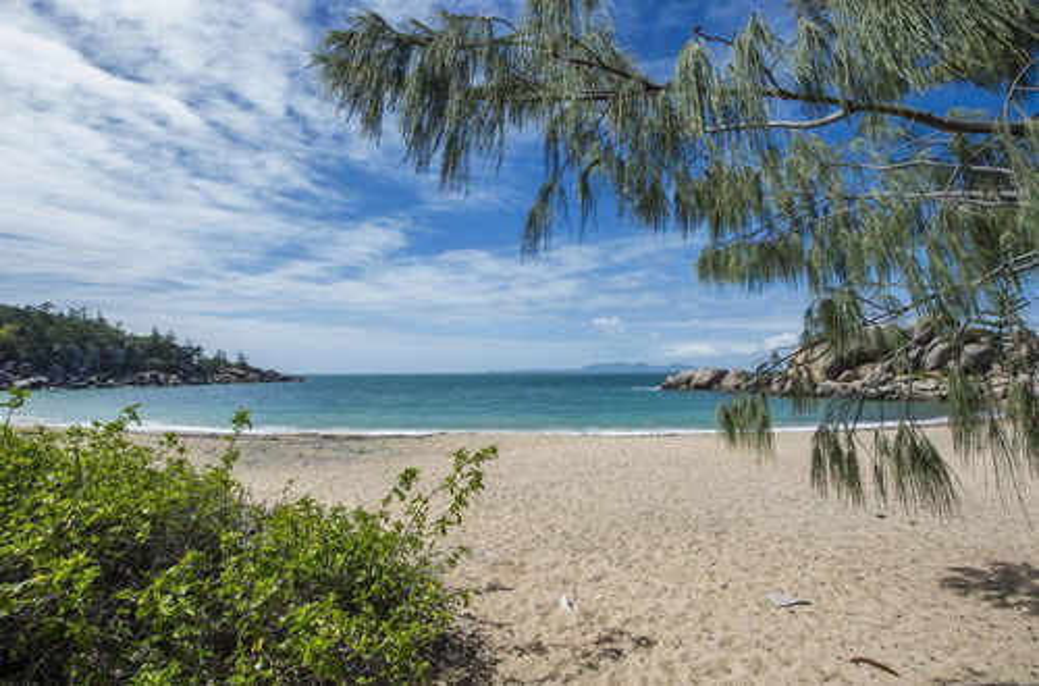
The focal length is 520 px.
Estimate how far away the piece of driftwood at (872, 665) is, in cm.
332.3
